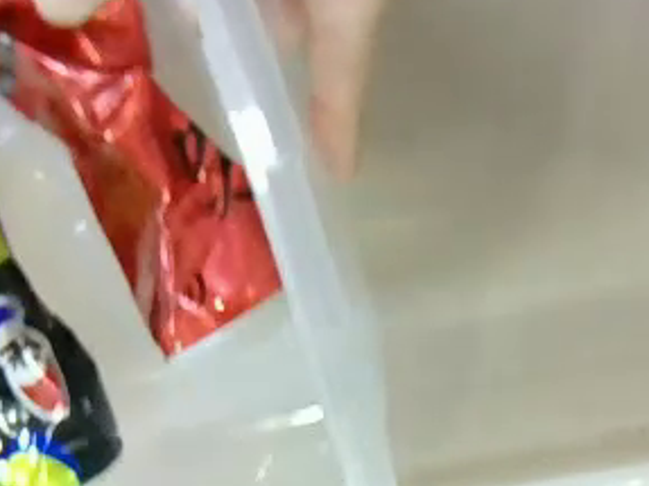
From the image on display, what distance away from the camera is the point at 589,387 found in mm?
392

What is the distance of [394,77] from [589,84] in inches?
3.41

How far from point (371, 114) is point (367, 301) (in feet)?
0.30

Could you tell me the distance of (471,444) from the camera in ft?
1.37

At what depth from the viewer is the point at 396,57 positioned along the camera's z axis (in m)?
0.36

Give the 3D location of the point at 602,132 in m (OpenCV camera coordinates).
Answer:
(0.123, -0.052, 0.352)

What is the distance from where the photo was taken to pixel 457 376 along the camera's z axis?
40.6 centimetres

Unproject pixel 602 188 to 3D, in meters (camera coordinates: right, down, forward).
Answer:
(0.126, -0.027, 0.360)

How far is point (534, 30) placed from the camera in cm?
34.5

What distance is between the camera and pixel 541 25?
1.128 feet

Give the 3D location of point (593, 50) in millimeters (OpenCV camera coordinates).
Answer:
(117, -86, 342)

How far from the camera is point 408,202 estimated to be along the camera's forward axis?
38.2cm

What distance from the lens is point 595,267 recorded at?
0.37 metres

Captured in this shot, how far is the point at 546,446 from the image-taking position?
16.05 inches

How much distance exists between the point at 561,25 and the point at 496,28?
29 millimetres

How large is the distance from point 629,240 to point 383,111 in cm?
12.8
